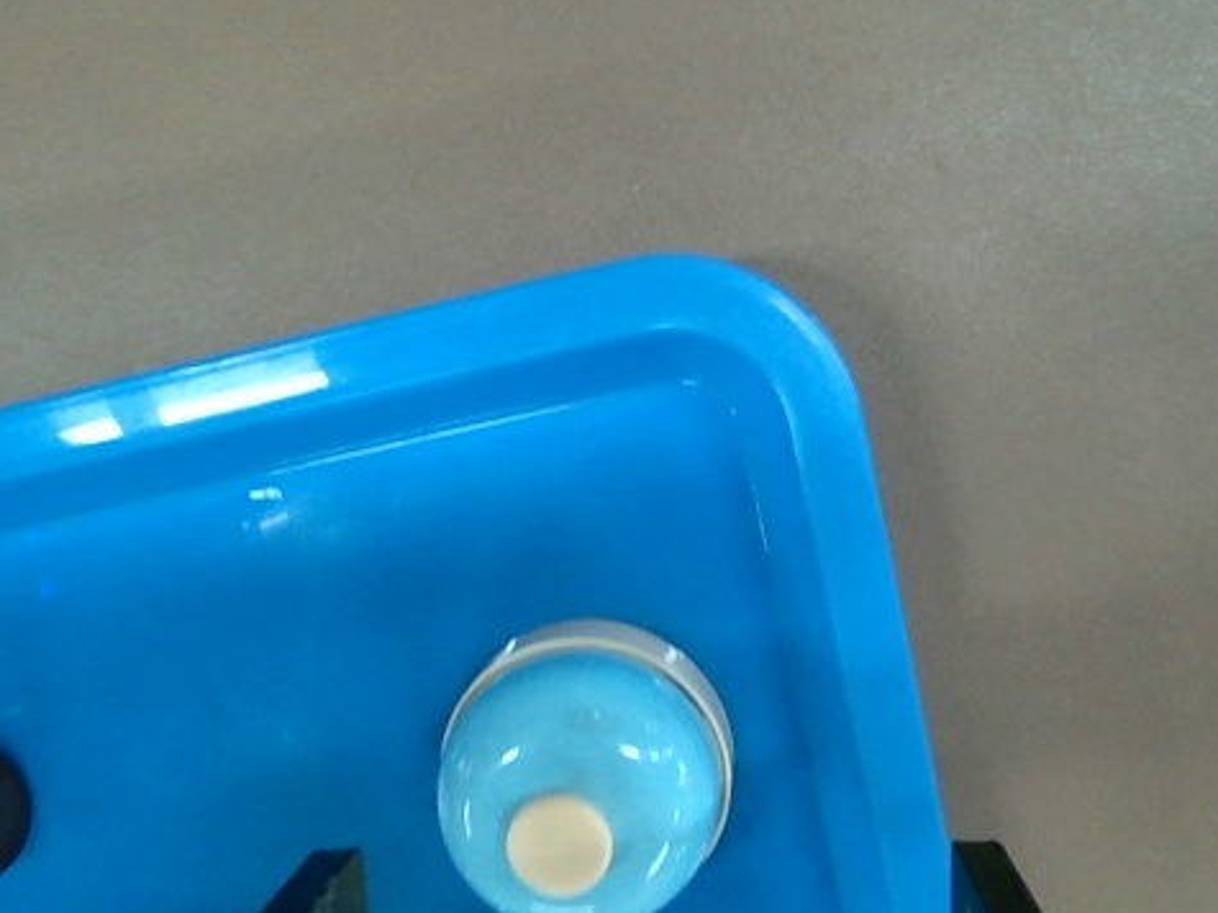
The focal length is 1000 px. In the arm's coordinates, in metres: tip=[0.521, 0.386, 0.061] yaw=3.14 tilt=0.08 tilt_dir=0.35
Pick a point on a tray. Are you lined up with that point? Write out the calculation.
Tray: pixel (214, 588)
Spot straight below the gripper: (679, 781)
Offset right in the image ~ -0.107 m
Offset up in the image ~ 0.033 m
Image right, in the arm's axes = (cos(yaw), sin(yaw)) = (cos(3.14), sin(3.14)) = (-1.000, 0.002)
Image up, in the arm's axes = (-sin(yaw), cos(yaw)) = (-0.002, -1.000)
Move = offset right * image right + offset up * image up = -0.107 * (-1.000, 0.002) + 0.033 * (-0.002, -1.000) = (0.107, -0.033) m
Goal = tip + move = (0.521, 0.386) + (0.107, -0.033) = (0.628, 0.353) m
Distance to move = sqrt(0.107**2 + (-0.033)**2) = 0.112 m
Lined up (within 0.02 m)? 0.112 >= 0.02, so no
